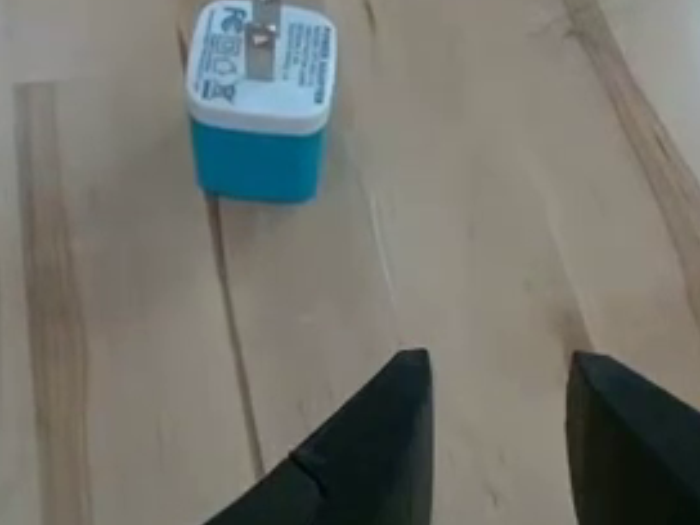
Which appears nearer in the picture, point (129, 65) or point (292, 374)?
point (292, 374)

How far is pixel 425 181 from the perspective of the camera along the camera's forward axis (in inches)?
8.97

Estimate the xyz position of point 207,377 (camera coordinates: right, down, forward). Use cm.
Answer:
(-3.2, 2.6, 19.7)

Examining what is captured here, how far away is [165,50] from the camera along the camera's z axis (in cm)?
24.0

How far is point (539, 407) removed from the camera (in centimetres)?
20.0

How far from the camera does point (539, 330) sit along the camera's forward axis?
0.688 ft

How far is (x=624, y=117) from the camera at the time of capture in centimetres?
24.4

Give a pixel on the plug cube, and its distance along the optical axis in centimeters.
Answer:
(261, 101), 18.8 centimeters

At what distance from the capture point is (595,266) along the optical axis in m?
0.220

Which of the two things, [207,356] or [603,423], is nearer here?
[603,423]

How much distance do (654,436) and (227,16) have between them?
14.9cm

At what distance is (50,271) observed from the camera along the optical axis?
20.7cm

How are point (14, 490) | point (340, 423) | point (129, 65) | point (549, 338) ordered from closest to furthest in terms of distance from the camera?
point (340, 423), point (14, 490), point (549, 338), point (129, 65)

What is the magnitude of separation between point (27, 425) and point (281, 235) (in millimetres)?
73

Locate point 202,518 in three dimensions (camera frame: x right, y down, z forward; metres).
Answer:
(-0.031, 0.054, 0.183)

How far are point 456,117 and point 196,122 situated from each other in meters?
0.080

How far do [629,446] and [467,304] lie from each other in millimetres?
128

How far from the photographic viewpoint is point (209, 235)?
21.5cm
